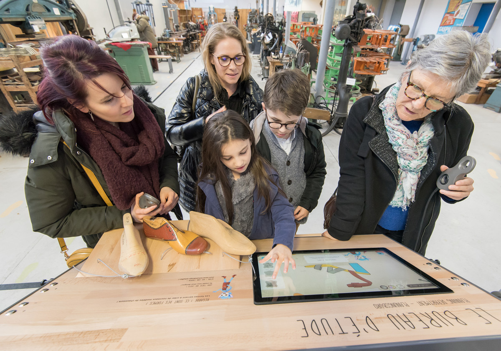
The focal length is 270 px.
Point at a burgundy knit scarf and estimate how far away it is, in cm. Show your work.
Position in the image: (125, 153)
Endpoints: (95, 116), (156, 197)
Span in the image = sqrt((156 - 95)^2 + (197 - 116)^2) = 101 px
Physical span ≈ 32.5 cm
Distance = focal length * physical span / span in the image = 270 * 32.5 / 101 = 86.9 cm
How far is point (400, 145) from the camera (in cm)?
85.1
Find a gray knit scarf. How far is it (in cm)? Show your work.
Position in the image: (239, 201)
Endpoints: (230, 170), (243, 234)
Span in the image = sqrt((243 - 230)^2 + (234 - 170)^2) = 65 px
Physical span ≈ 23.3 cm
Distance = focal length * physical span / span in the image = 270 * 23.3 / 65 = 96.8 cm
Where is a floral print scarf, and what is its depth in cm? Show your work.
Position in the image: (405, 148)
Endpoints: (398, 82), (406, 209)
Span in the image = sqrt((406 - 398)^2 + (209 - 82)^2) = 127 px
Physical span ≈ 40.9 cm
Distance = focal length * physical span / span in the image = 270 * 40.9 / 127 = 87.0 cm
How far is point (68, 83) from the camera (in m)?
0.698
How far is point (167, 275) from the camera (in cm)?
72.4
